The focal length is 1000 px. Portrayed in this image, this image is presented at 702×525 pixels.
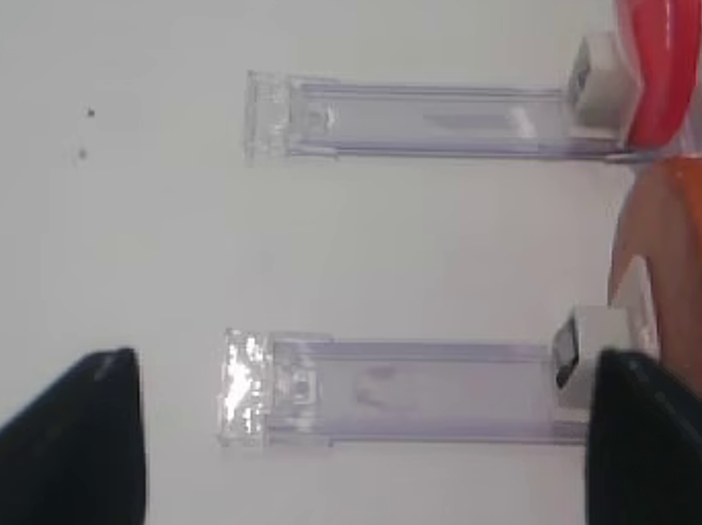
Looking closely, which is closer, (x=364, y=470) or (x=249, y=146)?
(x=364, y=470)

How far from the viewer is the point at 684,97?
0.31 meters

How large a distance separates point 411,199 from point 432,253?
2.4cm

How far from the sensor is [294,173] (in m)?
0.36

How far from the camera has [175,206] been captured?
0.35 m

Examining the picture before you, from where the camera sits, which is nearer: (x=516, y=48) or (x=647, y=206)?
(x=647, y=206)

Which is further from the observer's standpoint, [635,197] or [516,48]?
[516,48]

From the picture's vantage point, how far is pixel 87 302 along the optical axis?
33.7 cm

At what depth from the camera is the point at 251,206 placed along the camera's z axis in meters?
0.35

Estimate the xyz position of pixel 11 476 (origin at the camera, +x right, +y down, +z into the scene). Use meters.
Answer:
(-0.028, 0.018, 0.088)

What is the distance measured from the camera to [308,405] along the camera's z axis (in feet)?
1.02

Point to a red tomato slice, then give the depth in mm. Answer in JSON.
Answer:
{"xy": [664, 35], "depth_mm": 304}

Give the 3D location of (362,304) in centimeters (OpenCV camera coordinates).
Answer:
(0.4, 1.3, 32.8)

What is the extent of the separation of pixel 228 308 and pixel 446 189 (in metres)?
0.09

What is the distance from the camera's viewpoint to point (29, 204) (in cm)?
35.9

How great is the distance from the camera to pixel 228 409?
0.31m

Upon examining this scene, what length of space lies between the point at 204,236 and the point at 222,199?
1.6 cm

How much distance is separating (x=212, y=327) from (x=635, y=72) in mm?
159
